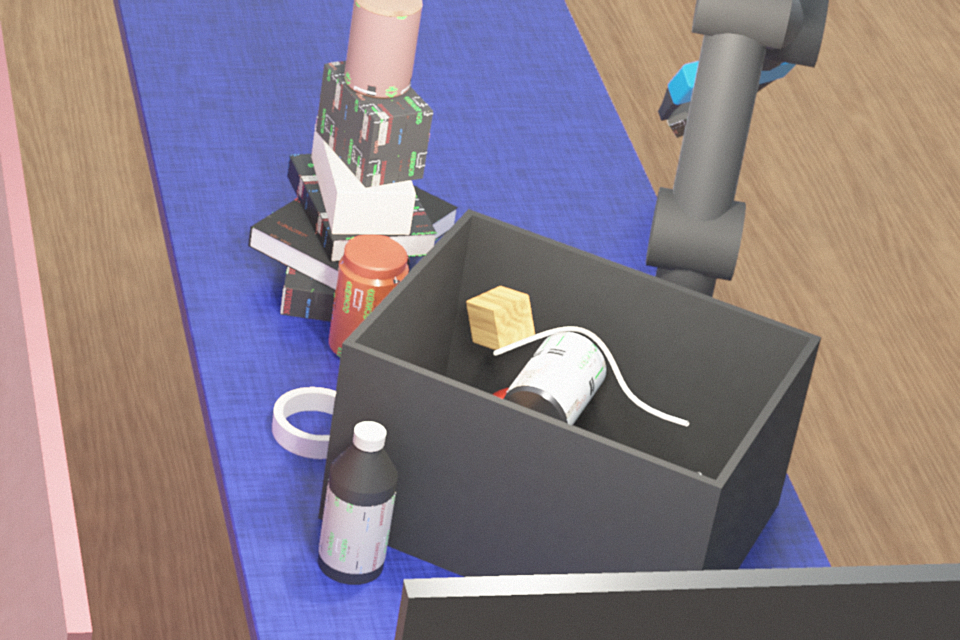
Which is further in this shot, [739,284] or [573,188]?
[739,284]

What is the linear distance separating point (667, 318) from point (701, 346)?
46 mm

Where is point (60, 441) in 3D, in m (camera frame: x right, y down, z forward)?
(-0.372, 0.108, 2.527)

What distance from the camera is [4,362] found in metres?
2.871

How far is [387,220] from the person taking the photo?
10.399ft

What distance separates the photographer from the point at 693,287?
10.213 feet

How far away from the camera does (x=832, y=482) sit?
4543 millimetres

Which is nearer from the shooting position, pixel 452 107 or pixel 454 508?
pixel 454 508

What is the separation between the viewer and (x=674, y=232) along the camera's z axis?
306.9 cm

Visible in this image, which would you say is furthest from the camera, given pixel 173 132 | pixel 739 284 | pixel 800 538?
pixel 739 284

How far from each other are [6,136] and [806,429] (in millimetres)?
2036

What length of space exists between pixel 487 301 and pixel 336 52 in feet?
2.756

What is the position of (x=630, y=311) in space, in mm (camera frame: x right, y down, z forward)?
(158, -9, 2980)

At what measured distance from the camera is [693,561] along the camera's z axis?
2.728m

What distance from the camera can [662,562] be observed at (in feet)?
9.002

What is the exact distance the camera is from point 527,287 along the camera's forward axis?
3.020 m

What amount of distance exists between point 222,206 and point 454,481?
0.685 meters

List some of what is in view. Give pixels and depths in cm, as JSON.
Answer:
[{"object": "can", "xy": [382, 47], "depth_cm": 309.4}]
